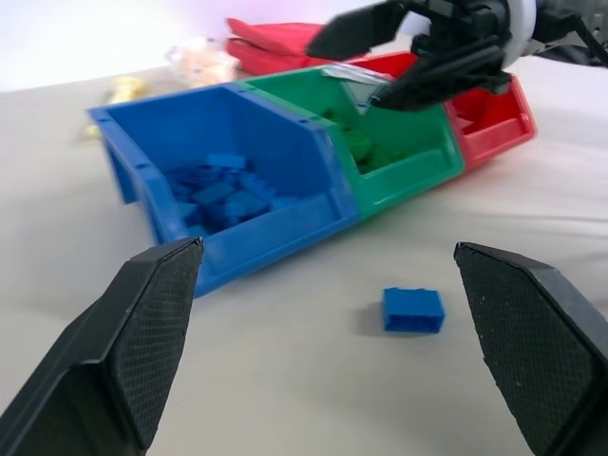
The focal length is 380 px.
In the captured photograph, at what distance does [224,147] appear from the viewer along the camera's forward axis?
1.099 ft

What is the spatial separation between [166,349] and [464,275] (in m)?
0.07

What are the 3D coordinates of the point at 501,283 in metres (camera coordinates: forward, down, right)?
(0.080, 0.012, 0.043)

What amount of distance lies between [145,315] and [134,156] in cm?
18.9

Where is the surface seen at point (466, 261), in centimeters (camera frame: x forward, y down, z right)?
(9.7, 0.8, 4.3)

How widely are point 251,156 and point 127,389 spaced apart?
28.2cm

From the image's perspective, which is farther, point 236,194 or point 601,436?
point 236,194

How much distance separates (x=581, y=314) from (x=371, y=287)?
187 millimetres

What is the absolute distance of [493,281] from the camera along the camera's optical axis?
0.08 meters

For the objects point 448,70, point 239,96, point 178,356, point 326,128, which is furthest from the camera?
point 239,96

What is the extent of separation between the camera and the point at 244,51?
2.057 feet

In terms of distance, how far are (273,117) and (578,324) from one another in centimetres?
25.3

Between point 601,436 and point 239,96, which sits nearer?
point 601,436

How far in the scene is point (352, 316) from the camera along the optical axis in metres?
0.23

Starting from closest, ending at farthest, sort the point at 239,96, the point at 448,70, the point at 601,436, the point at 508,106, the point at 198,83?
1. the point at 601,436
2. the point at 448,70
3. the point at 239,96
4. the point at 508,106
5. the point at 198,83

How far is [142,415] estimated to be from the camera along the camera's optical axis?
0.07m

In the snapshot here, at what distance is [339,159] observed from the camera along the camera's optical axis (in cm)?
25.4

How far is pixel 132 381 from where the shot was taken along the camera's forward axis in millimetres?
62

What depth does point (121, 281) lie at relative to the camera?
0.07 meters

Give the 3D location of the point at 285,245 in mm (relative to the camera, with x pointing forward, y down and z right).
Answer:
(229, 10, -11)

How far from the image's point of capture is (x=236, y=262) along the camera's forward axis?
0.21m

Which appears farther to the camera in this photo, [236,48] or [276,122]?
[236,48]
